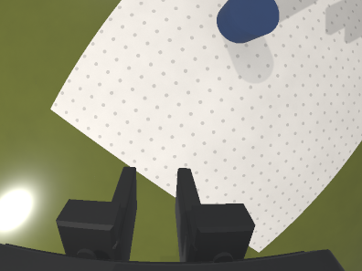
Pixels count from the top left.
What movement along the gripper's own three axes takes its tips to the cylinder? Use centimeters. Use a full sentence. Measured from the fingertips in the gripper frame, the cylinder lies 6.4 centimeters to the right, 10.0 centimeters up and 6.1 centimeters forward.
